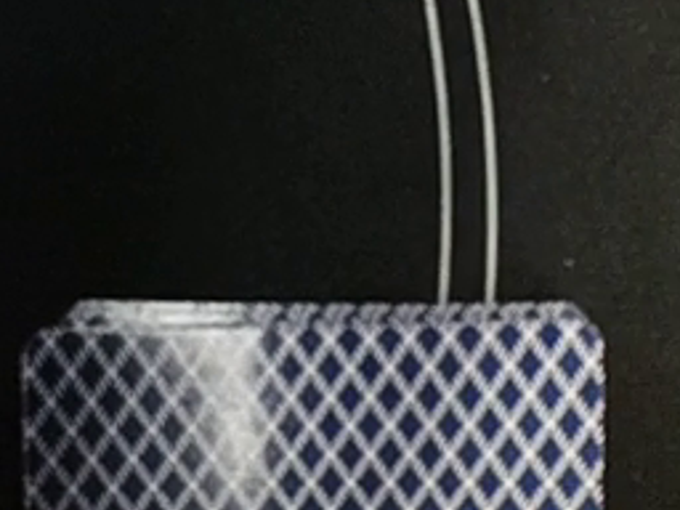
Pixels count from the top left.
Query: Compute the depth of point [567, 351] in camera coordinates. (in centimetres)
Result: Point [567, 351] is at a depth of 9.1 centimetres.
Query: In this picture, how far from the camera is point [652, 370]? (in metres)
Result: Point [652, 370] lies at roughly 0.108 metres from the camera.
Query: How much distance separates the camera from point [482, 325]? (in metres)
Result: Along the camera's viewing axis, point [482, 325] is 0.091 metres out.
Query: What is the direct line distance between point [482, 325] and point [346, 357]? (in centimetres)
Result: The actual distance between point [482, 325] and point [346, 357] is close to 1.4 centimetres.
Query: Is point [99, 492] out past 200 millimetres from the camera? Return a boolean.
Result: false
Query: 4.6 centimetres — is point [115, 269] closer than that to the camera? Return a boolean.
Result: false
